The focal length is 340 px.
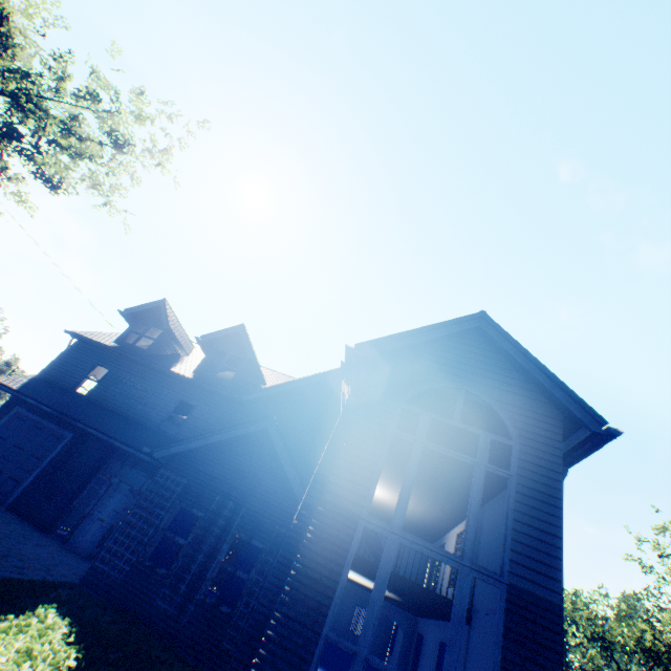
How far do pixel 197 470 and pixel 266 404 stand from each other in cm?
448

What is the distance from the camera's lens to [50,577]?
313 inches

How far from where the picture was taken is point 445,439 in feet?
31.2

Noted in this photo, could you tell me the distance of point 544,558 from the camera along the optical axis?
5648mm

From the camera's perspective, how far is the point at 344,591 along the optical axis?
26.2 m

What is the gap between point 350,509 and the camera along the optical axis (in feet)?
20.4

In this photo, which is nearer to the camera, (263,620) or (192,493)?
(263,620)

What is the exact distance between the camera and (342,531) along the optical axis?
6.00 meters

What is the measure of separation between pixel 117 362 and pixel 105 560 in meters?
9.63

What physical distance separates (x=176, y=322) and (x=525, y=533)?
18.3 m

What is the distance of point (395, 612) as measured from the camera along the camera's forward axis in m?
17.7

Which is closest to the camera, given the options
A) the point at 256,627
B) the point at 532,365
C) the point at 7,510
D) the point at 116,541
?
the point at 256,627

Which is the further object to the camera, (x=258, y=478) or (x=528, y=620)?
(x=258, y=478)

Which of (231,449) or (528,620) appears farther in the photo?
(231,449)

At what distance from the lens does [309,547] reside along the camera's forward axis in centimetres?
586

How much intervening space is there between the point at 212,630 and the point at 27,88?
21.5 metres

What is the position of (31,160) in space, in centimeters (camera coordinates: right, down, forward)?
(-1304, -750, 1441)

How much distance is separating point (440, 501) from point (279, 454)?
7.55m

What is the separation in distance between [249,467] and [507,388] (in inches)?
302

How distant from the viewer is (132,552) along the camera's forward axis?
9047mm

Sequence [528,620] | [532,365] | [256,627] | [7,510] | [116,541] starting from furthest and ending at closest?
[7,510]
[116,541]
[532,365]
[256,627]
[528,620]

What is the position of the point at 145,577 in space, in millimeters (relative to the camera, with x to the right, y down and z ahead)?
(-4927, 6258, 8688)

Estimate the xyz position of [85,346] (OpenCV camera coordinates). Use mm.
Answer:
(-12531, 552, 16812)
